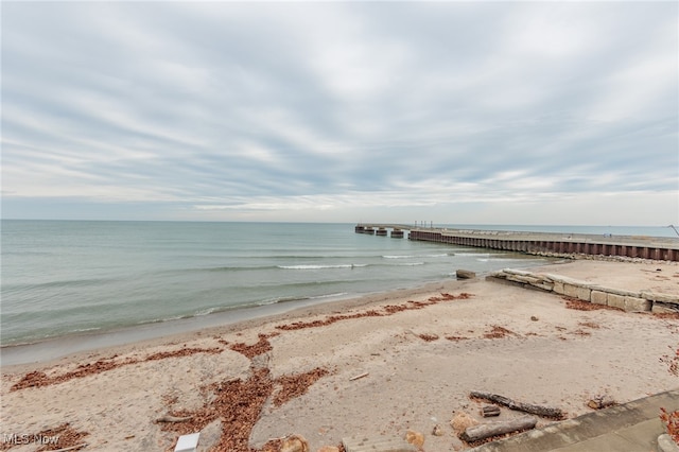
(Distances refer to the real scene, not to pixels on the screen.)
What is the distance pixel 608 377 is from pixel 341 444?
5.95 meters

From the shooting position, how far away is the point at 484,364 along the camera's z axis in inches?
277

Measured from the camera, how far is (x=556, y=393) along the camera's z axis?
18.1 feet

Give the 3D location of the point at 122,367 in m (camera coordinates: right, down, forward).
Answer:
(-6.24, 4.07, 8.26)

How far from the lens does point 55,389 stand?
23.6 ft

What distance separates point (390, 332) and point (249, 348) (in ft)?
15.4

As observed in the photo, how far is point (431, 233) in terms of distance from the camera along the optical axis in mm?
66875

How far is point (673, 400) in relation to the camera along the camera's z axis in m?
4.44

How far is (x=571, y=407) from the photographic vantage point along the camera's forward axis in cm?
499

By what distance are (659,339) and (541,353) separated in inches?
152

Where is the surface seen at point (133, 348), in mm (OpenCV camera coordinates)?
(-7211, 4282, 10039)

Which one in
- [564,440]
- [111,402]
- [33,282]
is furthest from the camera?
[33,282]

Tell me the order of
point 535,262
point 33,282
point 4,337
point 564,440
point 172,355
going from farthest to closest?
point 535,262 > point 33,282 > point 4,337 > point 172,355 > point 564,440

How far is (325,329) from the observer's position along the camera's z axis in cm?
1076

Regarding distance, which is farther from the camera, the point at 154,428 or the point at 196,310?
the point at 196,310

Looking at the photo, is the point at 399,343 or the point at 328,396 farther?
the point at 399,343

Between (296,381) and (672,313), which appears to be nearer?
(296,381)

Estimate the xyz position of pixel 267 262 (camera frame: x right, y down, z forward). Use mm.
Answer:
(-7607, 3888, 30516)

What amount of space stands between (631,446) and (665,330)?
847 centimetres

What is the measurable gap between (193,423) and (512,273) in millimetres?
17876

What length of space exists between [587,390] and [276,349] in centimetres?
760

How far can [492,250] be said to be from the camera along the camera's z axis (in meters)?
45.3

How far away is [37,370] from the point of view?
8.61m
